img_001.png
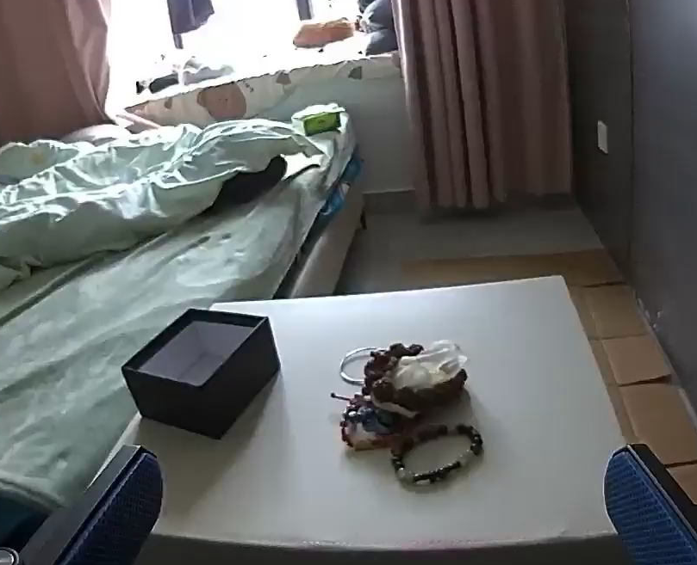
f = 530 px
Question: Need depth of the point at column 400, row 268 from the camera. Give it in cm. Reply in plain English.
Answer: The depth is 169.6 cm.

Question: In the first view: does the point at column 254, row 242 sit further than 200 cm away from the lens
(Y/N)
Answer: N

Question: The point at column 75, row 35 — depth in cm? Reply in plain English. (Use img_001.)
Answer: Maybe 181.0 cm.

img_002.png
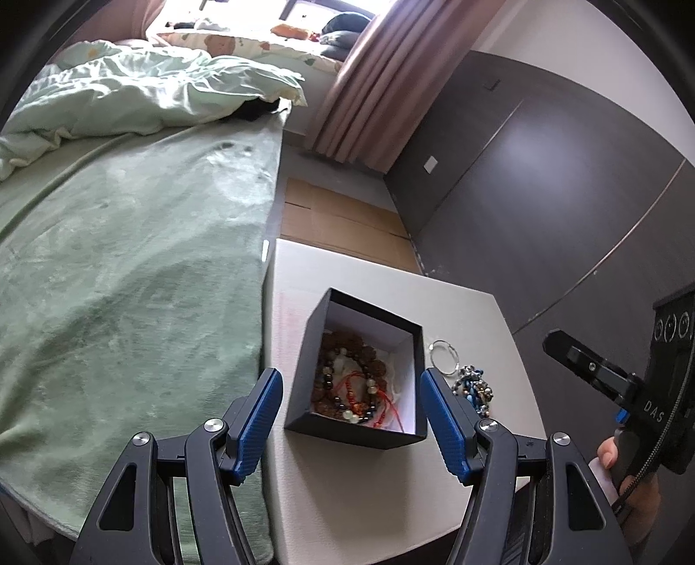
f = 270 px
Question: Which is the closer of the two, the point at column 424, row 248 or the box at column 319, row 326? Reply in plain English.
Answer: The nearer one is the box at column 319, row 326.

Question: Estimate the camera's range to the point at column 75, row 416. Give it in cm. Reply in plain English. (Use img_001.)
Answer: 49.9 cm, roughly.

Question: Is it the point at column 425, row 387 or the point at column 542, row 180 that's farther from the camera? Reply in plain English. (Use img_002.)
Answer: The farther one is the point at column 542, row 180.

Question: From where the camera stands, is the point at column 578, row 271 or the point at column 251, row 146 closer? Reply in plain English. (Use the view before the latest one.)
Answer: The point at column 251, row 146 is the nearer one.

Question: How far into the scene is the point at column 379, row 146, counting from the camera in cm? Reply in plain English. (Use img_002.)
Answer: 149.5 cm or so.

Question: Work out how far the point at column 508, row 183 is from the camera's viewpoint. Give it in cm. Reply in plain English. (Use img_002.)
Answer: 84.1 cm, roughly.

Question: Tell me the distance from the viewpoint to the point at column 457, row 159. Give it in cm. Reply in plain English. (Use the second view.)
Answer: It's roughly 110.8 cm from the lens.

